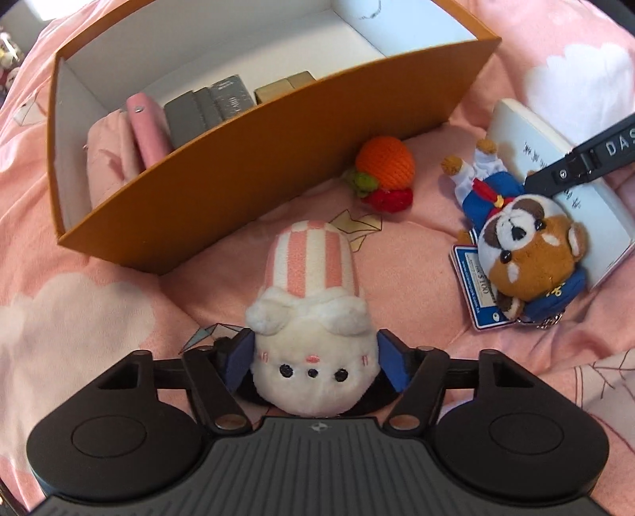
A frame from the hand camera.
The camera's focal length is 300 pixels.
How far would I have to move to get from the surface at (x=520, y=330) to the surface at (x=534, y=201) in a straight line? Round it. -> 4 inches.
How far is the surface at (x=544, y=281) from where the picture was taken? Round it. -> 5 inches.
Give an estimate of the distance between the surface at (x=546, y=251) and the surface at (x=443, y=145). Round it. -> 5 inches.
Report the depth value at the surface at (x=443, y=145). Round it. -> 9 inches.
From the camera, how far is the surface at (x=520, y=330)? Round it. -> 7 inches.
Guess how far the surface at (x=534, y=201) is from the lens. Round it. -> 5 inches.
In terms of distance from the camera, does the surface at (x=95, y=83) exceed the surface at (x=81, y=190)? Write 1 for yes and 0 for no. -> 1
